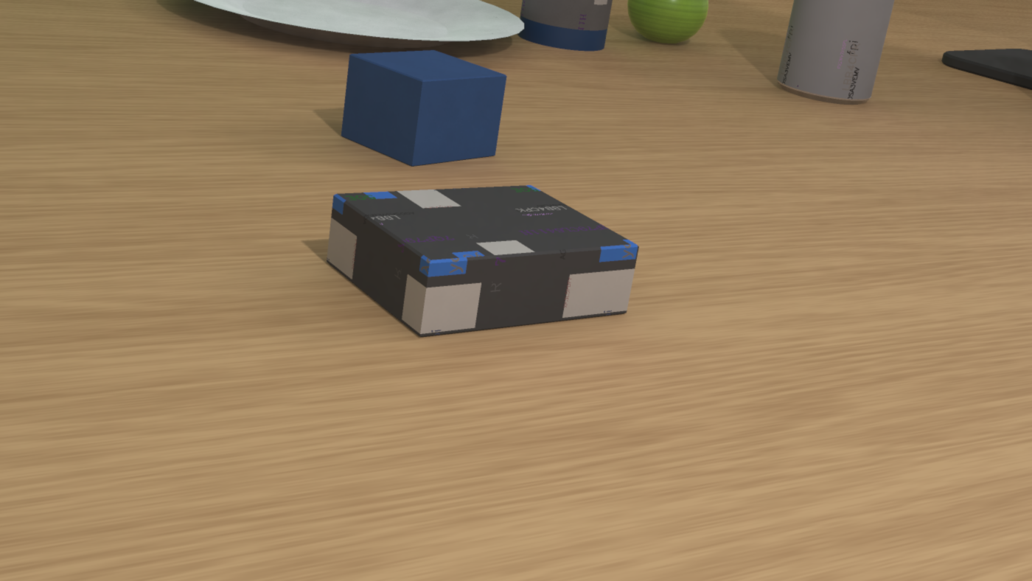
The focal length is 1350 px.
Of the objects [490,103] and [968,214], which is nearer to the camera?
[490,103]

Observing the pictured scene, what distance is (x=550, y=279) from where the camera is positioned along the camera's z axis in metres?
0.459

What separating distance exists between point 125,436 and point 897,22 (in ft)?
3.923

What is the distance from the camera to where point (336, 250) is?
48.1 cm

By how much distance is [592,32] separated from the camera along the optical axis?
3.173 ft

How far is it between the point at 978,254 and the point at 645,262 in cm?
18.3

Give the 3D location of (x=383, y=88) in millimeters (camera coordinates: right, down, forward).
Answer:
(-61, -94, 627)

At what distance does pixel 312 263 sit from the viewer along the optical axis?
487 millimetres

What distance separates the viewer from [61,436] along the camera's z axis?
13.54 inches

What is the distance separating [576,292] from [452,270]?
5.4 centimetres

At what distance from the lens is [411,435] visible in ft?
1.225

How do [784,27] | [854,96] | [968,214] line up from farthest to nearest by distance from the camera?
[784,27], [854,96], [968,214]

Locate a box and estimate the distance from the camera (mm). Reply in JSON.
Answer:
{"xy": [479, 257], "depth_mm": 439}

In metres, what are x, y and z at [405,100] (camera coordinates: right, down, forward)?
(-0.051, -0.087, 0.619)

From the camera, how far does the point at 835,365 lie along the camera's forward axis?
46.9 cm

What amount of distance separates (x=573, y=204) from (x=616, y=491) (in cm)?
26.1

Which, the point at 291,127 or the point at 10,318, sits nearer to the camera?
the point at 10,318

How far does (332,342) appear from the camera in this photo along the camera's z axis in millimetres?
424
